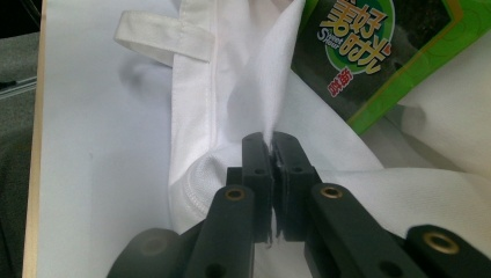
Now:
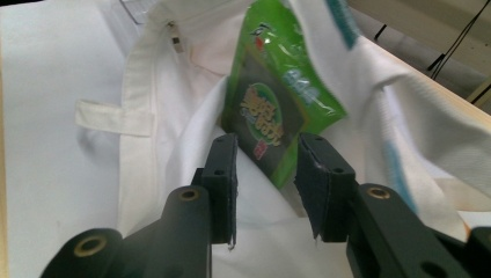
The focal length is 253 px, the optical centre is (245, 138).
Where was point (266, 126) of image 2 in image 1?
[360, 48]
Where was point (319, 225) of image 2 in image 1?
on the gripper
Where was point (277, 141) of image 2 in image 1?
[375, 67]
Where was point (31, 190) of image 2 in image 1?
[70, 122]
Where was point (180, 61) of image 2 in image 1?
out of view
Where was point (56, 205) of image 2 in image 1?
[94, 139]
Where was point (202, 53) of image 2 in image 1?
out of view
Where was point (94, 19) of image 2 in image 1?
out of view
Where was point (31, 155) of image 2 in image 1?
[72, 87]
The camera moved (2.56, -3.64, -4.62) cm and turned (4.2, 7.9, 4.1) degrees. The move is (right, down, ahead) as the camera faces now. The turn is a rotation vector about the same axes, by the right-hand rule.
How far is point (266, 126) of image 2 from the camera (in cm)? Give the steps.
In image 1: (360, 48)
Lens distortion: small
Corrected for the turn = (360, 48) rotated by (-4.2, -7.9, -4.1) degrees = (313, 66)
Disparity in y = 66 - 126 = -60 px
Pixels from centre = 66 - 138 = -72 px
Depth = (focal length × move down - pixels from centre × move ahead) / disparity = (253 × (-3.64) - (-72) × (-4.62)) / (-60) = (-920.92 - 332.64) / (-60) = -1253.56 / (-60) = 20.9 cm
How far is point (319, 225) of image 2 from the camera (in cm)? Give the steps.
In image 1: it moves with the camera, so can't triangulate
Depth by eye ≈ 8.1 cm
